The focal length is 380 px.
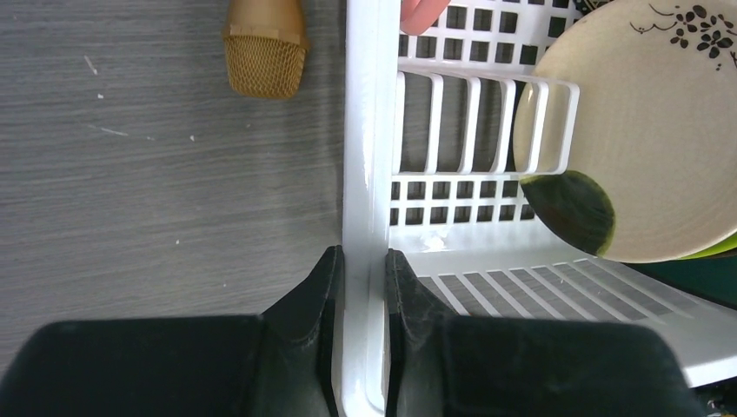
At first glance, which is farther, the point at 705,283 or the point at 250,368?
the point at 705,283

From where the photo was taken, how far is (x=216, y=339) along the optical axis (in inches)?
1.29

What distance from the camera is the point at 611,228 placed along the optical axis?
9.10 inches

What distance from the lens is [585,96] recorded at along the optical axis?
23.9 centimetres

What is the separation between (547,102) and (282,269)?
8.68 inches

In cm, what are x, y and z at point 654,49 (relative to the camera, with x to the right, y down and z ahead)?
(15.7, -8.8, 20.4)

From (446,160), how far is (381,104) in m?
0.17

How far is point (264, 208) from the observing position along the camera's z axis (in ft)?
0.88

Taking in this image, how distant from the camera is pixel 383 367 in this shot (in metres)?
0.15

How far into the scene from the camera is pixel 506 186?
29.5 cm

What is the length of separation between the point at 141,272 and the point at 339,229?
142 millimetres

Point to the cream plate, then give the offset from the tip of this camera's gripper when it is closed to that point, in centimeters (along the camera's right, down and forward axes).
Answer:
(644, 130), offset (16.1, -6.3, 6.4)

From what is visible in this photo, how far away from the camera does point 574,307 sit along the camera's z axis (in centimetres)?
24.4

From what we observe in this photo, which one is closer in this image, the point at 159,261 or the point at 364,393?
the point at 364,393

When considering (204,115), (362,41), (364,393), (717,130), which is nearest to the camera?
(362,41)

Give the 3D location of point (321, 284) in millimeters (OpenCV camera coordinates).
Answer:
(-13, 20, 102)

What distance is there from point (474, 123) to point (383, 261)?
16.7 centimetres

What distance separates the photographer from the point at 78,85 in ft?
0.73
